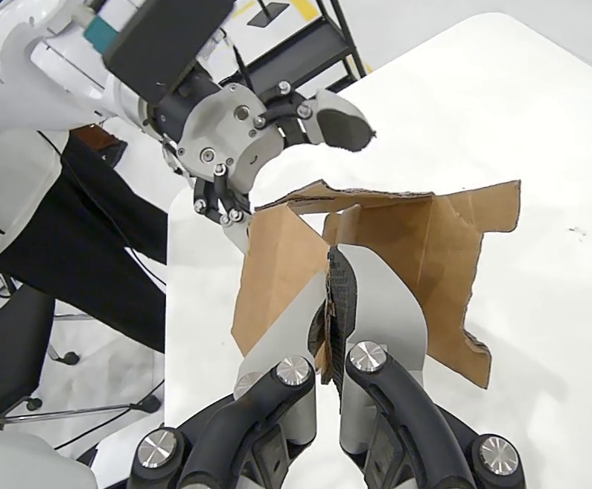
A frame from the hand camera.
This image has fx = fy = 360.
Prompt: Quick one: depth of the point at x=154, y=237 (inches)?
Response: 35.1

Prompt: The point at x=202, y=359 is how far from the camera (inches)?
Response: 16.9

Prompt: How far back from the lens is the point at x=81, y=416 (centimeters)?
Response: 133.8

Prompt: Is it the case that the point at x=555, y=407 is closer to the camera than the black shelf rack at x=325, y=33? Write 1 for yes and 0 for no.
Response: 1

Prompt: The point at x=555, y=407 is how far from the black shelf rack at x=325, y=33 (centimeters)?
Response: 137.5

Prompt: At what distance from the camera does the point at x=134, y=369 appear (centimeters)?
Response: 132.6

